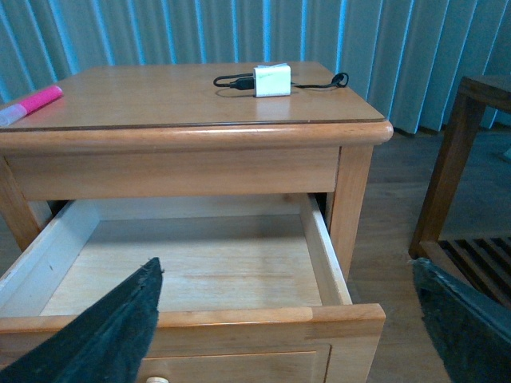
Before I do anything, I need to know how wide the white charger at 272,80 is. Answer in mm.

approximately 48 mm

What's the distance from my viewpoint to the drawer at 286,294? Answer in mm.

approximately 389 mm

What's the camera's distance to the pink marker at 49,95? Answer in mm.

approximately 423 mm

